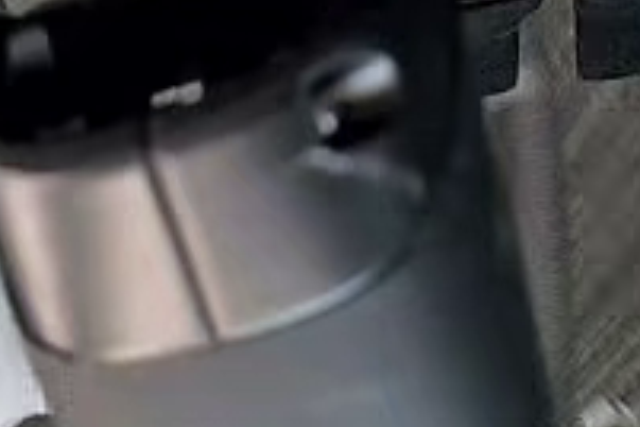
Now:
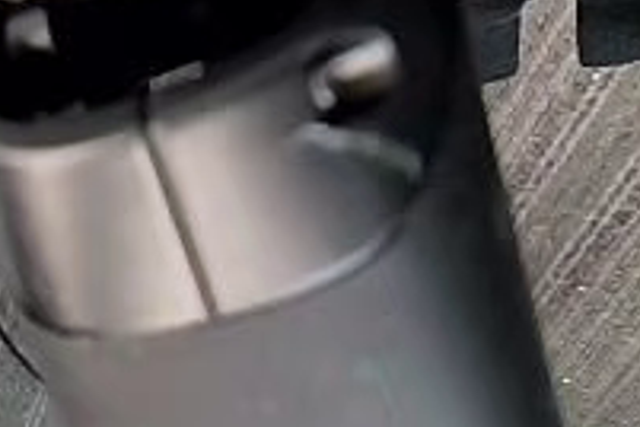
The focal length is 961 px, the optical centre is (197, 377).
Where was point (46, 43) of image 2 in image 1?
on the gripper
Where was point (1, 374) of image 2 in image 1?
hidden
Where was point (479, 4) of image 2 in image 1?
on the gripper
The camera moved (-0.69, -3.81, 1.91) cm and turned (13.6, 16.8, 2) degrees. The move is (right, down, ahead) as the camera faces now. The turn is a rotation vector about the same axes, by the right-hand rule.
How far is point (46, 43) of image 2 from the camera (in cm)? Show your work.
In image 1: it moves with the camera, so can't triangulate
Depth ~ 4.8 cm
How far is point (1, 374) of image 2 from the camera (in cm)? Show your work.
In image 1: hidden, so can't triangulate
Depth ~ 79.7 cm
